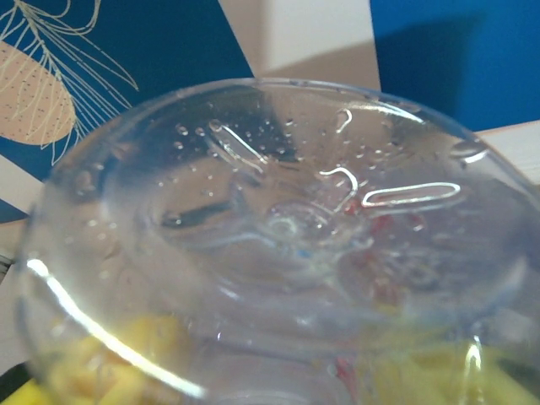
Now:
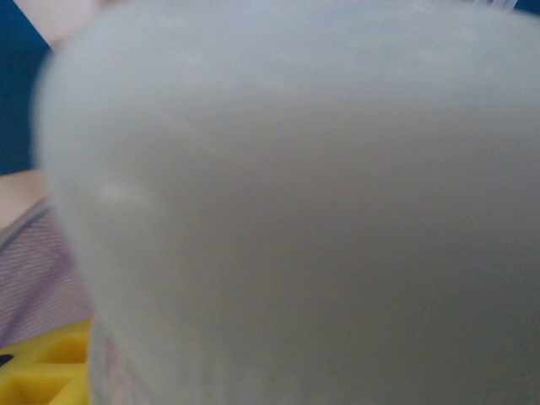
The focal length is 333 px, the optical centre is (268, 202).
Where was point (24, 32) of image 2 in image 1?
[239, 68]
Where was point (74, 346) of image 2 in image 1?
on the gripper
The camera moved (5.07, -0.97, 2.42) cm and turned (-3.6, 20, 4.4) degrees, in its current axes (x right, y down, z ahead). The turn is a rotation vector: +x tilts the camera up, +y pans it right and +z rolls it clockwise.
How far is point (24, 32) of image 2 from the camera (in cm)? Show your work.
Match in image 1: (239, 68)
Lens distortion: small
With the camera's turn undone = (239, 68) rotated by (3.6, -20, -4.4) degrees = (97, 35)
Shift in x = 97 - 24 = 73 px
Pixels from centre = 97 - 268 = -171 px
Depth = (focal length * move right - pixels from centre * move ahead) / shift = (333 * 5.07 - (-171) * 2.42) / 73 = (1688.31 - (-413.82)) / 73 = 2102.13 / 73 = 28.8 cm
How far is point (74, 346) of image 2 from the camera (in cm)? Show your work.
Match in image 1: it moves with the camera, so can't triangulate
Depth ~ 6.8 cm
